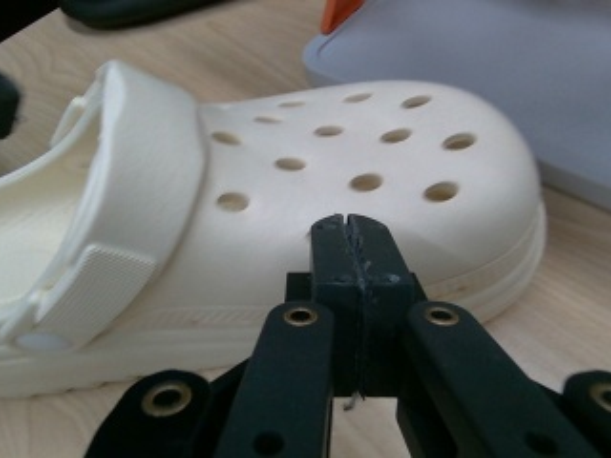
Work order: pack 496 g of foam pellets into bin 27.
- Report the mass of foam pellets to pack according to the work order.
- The work order calls for 496 g of foam pellets.
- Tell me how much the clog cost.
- I can't tell the clog's price from the photo.
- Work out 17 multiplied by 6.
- 17 multiplied by 6 is 102.
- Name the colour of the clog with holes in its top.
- The clog is white, or off-white.
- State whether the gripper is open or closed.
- The gripper is closed, with its fingers pressed together.
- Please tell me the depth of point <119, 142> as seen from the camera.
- 0.102 m
